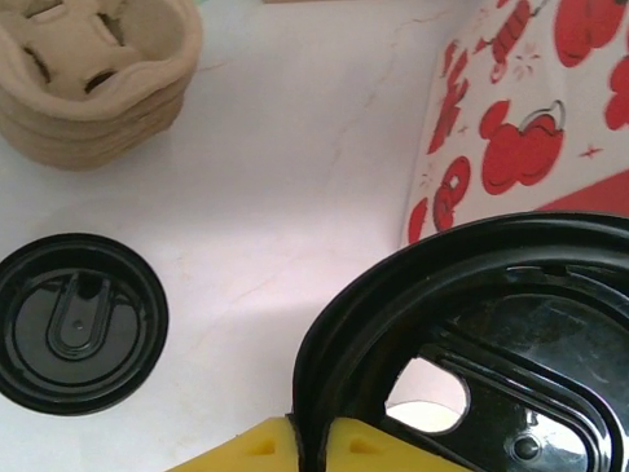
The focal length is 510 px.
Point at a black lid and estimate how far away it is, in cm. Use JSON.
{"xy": [70, 313], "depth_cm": 26.3}
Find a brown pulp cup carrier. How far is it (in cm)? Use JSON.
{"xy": [77, 42], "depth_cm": 27.1}
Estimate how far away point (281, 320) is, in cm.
34.1
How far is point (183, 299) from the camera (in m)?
0.323
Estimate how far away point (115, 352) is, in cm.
26.6
